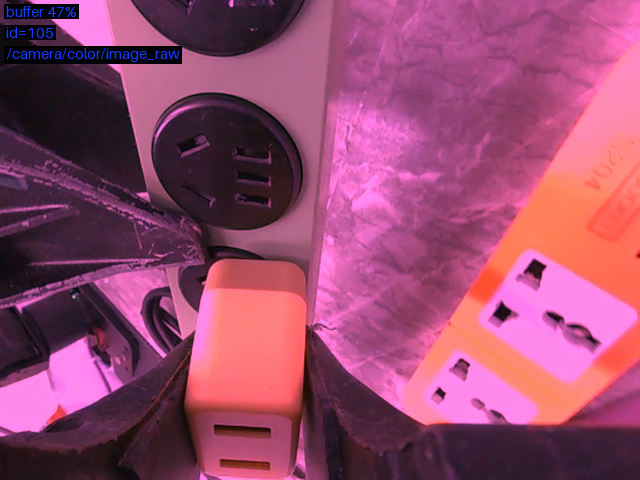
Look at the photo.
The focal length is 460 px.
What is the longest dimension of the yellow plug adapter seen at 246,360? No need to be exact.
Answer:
roughly 6 centimetres
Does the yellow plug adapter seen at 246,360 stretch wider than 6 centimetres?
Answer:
nope
